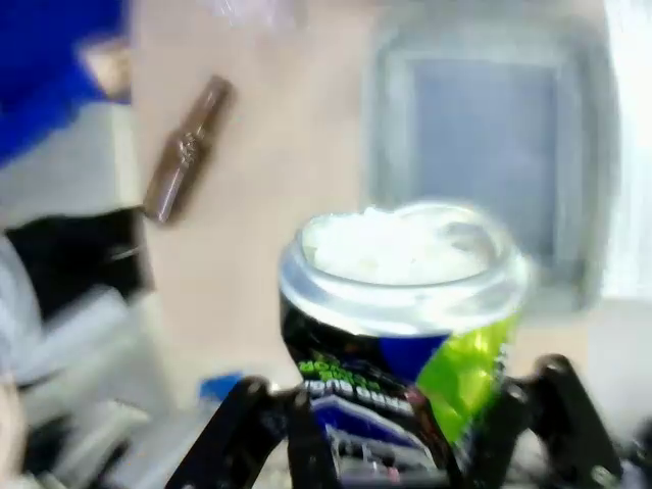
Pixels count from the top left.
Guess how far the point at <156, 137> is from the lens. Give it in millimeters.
approx. 411 mm
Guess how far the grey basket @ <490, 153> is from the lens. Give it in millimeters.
approx. 328 mm
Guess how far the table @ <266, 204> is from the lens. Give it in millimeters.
approx. 406 mm
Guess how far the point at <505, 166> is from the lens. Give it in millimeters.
approx. 325 mm
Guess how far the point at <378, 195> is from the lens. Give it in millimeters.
approx. 374 mm
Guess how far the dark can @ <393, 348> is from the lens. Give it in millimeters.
approx. 86 mm
